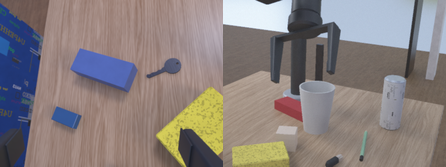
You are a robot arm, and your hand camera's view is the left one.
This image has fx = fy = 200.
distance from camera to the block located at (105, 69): 0.337 metres
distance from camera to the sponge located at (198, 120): 0.263 metres
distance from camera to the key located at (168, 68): 0.331 metres
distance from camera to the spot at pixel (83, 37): 0.411 metres
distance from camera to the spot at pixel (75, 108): 0.368 metres
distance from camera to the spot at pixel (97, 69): 0.341 metres
